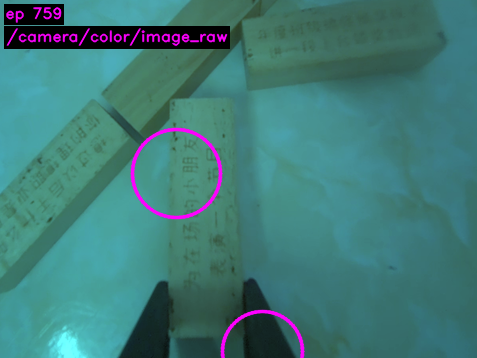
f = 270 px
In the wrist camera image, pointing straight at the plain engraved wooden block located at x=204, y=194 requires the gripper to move up.
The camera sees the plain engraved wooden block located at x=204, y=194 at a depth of 9 centimeters.
